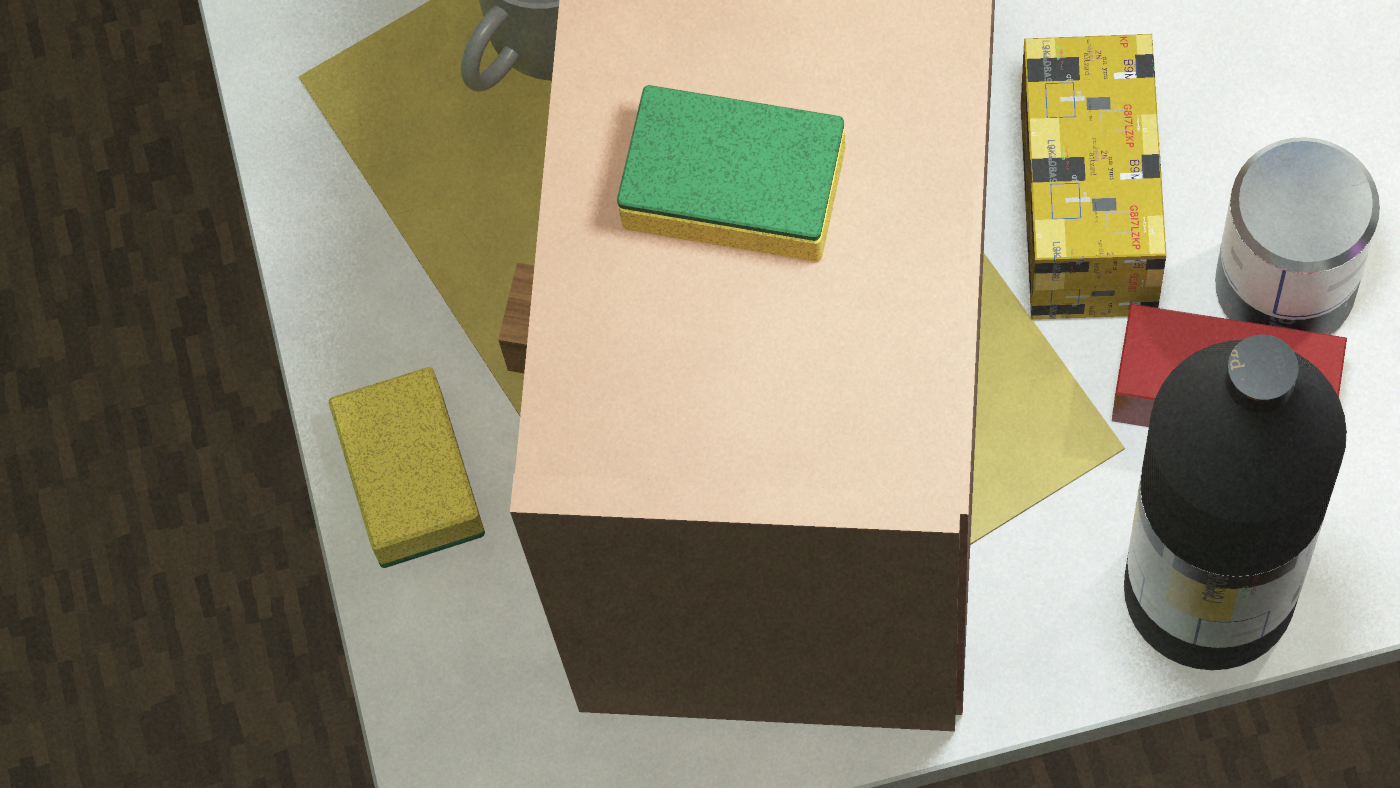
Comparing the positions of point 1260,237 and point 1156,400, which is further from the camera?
point 1260,237

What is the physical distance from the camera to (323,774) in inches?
103.70

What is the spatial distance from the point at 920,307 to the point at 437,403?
38.4 cm

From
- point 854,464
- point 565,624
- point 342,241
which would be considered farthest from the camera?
point 342,241

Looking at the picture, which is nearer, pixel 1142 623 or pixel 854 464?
pixel 854 464

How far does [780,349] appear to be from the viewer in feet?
4.99

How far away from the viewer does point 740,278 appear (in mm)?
1533

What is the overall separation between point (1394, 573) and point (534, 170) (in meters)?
0.50

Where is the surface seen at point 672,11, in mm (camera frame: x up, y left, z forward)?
(172, 12, 1581)

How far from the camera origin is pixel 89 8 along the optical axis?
287.8 cm

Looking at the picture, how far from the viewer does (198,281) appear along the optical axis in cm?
278.4

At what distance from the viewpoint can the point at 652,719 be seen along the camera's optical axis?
179.3 centimetres

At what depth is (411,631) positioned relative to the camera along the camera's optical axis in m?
1.82

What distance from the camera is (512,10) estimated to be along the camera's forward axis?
185.1 cm

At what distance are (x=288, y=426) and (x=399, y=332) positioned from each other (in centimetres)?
87.4

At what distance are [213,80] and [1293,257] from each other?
1314 mm

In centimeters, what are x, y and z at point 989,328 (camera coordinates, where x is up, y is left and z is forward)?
(3.5, -15.3, 185.5)
